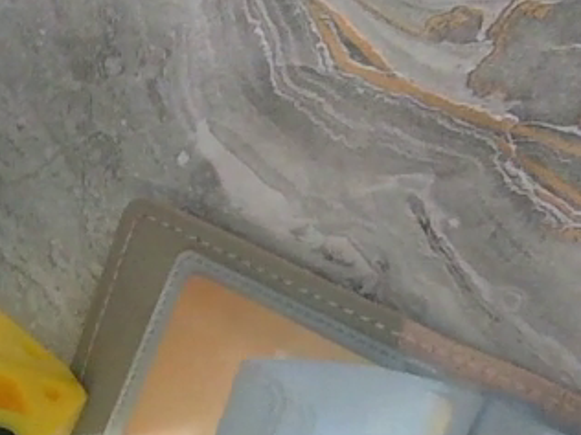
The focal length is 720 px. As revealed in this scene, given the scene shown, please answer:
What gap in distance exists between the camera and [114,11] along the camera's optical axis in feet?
0.471

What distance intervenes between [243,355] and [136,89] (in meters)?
0.058

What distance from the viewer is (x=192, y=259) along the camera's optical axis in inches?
5.69

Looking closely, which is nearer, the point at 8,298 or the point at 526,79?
the point at 526,79

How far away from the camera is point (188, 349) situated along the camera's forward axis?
0.145m

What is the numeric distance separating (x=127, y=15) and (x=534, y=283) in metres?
0.093

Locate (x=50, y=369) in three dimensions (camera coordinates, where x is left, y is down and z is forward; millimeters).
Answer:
(49, 31, 142)

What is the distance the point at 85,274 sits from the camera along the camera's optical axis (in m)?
0.150

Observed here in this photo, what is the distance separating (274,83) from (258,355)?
0.175 ft

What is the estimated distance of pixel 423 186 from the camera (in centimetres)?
13.5

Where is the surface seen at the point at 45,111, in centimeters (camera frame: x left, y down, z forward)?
(5.2, -2.3, 14.8)

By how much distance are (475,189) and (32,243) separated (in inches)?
3.61

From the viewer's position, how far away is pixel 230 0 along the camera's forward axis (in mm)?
139

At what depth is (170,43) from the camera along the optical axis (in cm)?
14.2

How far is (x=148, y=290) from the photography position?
14.7 cm

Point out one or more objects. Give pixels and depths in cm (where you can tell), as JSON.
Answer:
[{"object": "loose clear sleeve", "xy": [346, 415]}, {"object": "holder", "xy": [111, 305], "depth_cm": 14.9}, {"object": "card", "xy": [190, 369], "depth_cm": 14.5}]
